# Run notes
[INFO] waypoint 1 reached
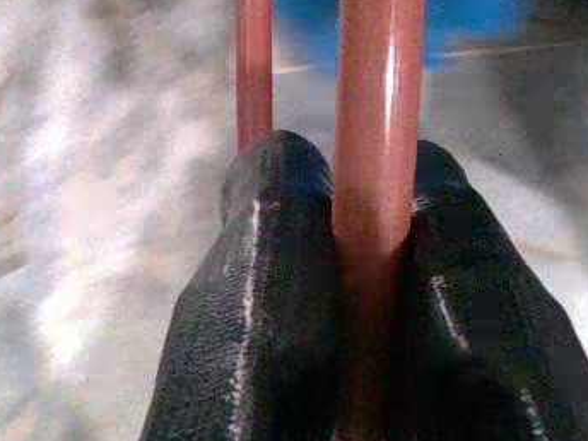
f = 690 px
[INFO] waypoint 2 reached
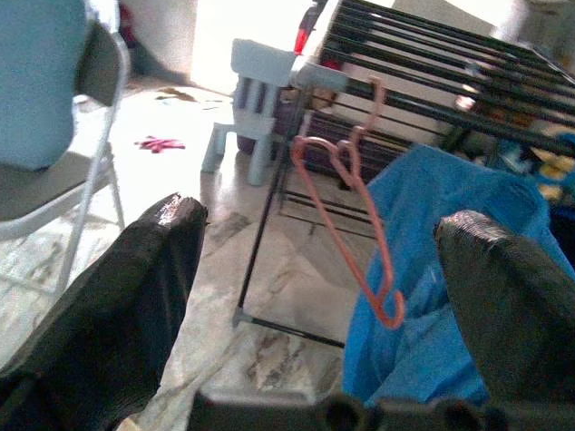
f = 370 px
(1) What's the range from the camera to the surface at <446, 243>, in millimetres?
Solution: ~98 mm
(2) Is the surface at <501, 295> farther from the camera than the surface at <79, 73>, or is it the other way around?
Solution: the surface at <79, 73>
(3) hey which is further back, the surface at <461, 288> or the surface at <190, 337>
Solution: the surface at <190, 337>
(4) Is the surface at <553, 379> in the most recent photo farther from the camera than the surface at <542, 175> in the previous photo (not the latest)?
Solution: no
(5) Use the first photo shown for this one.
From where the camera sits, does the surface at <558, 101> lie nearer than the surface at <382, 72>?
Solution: no
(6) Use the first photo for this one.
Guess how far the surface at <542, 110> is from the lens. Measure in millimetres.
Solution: ~922 mm
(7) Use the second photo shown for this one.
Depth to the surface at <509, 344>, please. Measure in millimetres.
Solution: ~73 mm
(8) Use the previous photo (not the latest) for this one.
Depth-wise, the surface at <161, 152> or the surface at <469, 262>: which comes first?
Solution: the surface at <469, 262>
